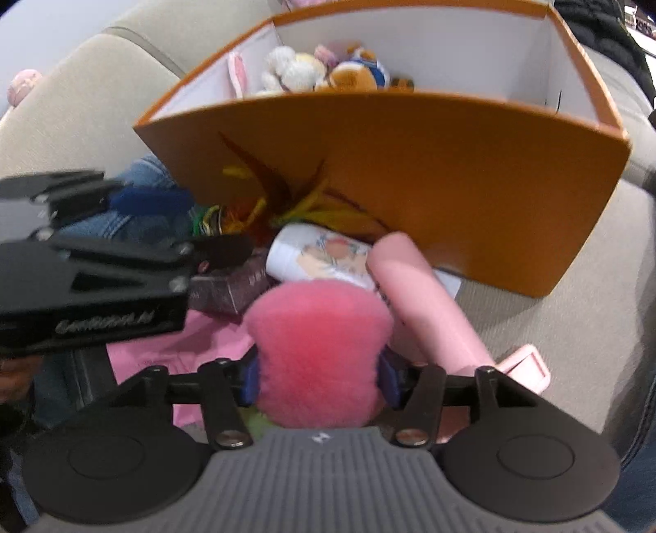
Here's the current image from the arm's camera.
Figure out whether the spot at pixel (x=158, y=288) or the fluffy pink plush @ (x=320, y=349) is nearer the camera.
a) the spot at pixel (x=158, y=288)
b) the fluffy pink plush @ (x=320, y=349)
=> a
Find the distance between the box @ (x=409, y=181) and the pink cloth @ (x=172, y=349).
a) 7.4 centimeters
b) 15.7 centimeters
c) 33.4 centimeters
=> b
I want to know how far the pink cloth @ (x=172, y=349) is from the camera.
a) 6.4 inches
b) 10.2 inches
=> a
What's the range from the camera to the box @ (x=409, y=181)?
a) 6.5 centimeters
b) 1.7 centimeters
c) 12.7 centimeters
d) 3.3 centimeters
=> c
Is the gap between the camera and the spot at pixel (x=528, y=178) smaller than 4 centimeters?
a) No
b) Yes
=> a
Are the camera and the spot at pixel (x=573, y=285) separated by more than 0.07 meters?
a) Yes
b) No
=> a
